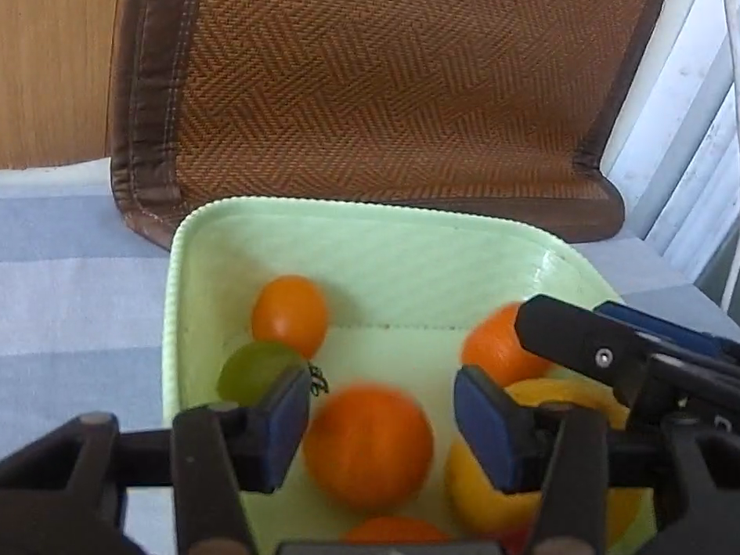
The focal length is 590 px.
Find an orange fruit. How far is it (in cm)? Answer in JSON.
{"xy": [290, 311], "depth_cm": 20.5}
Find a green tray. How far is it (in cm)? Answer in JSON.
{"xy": [408, 279], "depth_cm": 24.5}
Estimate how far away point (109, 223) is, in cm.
26.7
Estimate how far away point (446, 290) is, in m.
0.253
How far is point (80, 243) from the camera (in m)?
0.248
